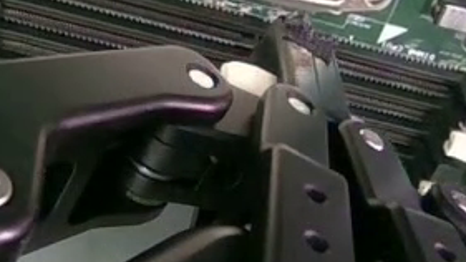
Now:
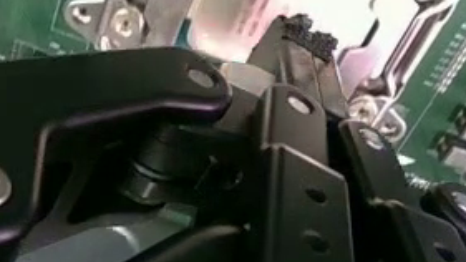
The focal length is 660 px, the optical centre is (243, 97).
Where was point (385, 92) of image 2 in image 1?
out of view
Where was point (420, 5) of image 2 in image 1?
out of view
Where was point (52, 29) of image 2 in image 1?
out of view
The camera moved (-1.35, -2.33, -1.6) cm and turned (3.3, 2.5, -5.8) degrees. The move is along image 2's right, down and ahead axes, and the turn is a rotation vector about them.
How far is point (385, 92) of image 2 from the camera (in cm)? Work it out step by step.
Same point in image 1: out of view, so can't triangulate
Depth ≈ 18.2 cm
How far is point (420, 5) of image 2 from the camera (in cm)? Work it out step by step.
Same point in image 1: out of view, so can't triangulate
Depth ≈ 16.8 cm
